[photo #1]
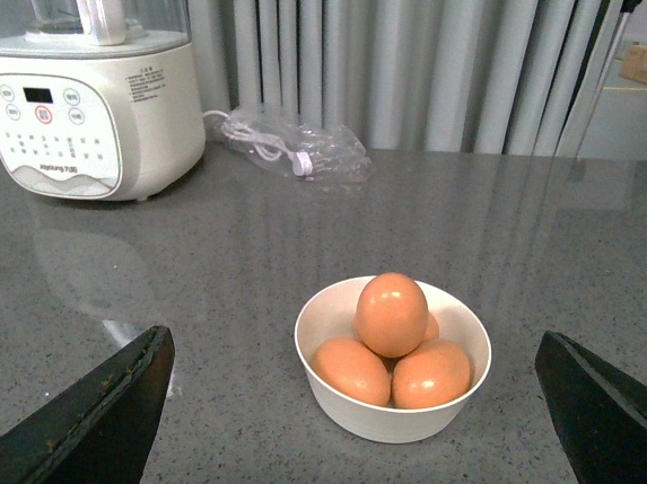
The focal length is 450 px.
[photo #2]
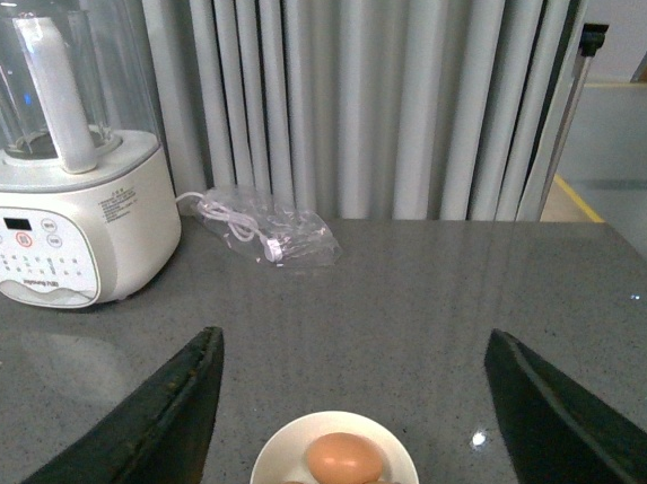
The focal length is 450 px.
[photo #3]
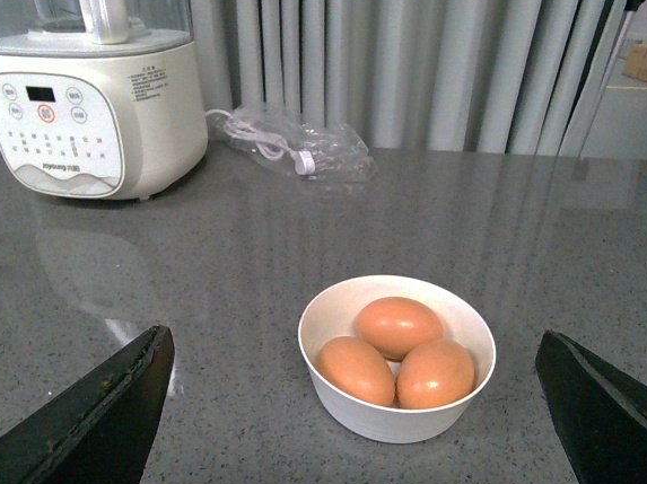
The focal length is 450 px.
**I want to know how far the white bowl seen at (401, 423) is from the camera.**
From where the picture was taken, the white bowl seen at (401, 423) is about 23.7 cm away.

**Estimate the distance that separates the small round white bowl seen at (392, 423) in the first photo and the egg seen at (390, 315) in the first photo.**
In the real scene, the small round white bowl seen at (392, 423) in the first photo and the egg seen at (390, 315) in the first photo are separated by 5.7 cm, point to point.

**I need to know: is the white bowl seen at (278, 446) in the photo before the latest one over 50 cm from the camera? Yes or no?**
No.

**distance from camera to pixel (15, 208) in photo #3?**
Pixel (15, 208) in photo #3 sits 49.9 cm from the camera.

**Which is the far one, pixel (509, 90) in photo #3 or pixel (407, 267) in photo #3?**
Of pixel (509, 90) in photo #3 and pixel (407, 267) in photo #3, the more distant from the viewpoint is pixel (509, 90) in photo #3.

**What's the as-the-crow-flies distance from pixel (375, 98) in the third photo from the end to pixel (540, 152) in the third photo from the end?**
A string stretched from pixel (375, 98) in the third photo from the end to pixel (540, 152) in the third photo from the end would measure 26.4 cm.

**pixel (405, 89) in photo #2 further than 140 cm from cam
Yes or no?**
No.

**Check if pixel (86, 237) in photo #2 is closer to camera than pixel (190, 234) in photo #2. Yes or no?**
Yes.

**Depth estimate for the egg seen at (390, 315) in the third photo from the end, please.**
Relative to the camera, the egg seen at (390, 315) in the third photo from the end sits at a depth of 25.2 cm.

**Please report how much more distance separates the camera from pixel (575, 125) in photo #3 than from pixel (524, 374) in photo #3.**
The additional distance from the camera to pixel (575, 125) in photo #3, beyond pixel (524, 374) in photo #3, is 35.6 cm.

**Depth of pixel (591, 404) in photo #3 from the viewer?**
The camera is separated from pixel (591, 404) in photo #3 by 8.4 cm.

